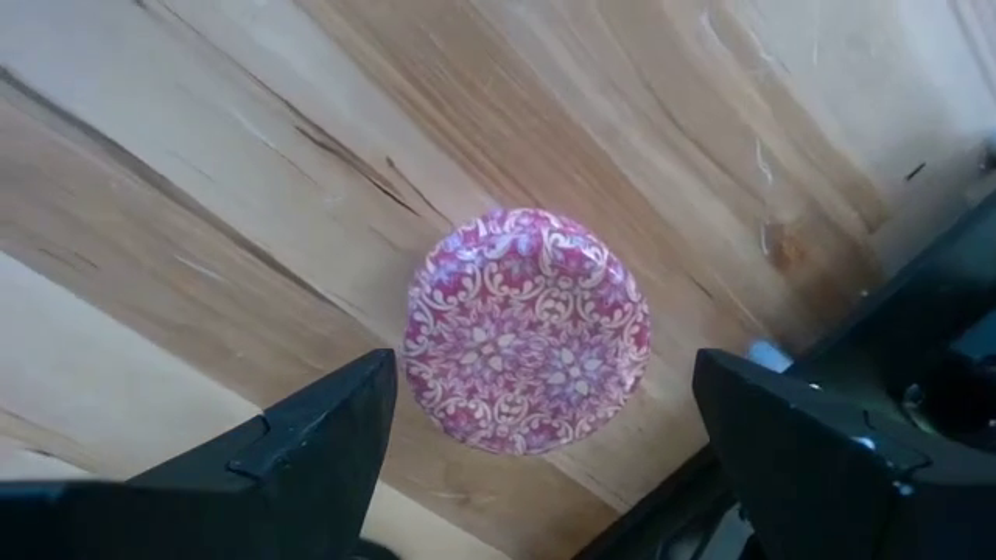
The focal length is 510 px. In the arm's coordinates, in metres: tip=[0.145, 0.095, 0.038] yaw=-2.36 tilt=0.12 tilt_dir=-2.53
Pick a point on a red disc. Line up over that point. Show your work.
Red disc: pixel (526, 330)
Going straight down, the gripper lands at: (542, 328)
Error right in the picture ≈ -0.004 m
Error up in the picture ≈ 0.000 m
Picture right, in the arm's axes = (cos(yaw), sin(yaw)) = (cos(-2.36), sin(-2.36)) = (-0.710, -0.704)
Picture up, in the arm's axes = (-sin(yaw), cos(yaw)) = (0.704, -0.710)
Move = error right × picture right + error up × picture up = -0.004 × (-0.710, -0.704) + 0.000 × (0.704, -0.710) = (0.003, 0.003) m
New position = tip + move = (0.145, 0.095) + (0.003, 0.003) = (0.148, 0.098) m
Length of the move = √(0.003² + 0.003²) = 0.004 m
Lined up to begin with (within 0.02 m)? 0.004 < 0.02, so yes
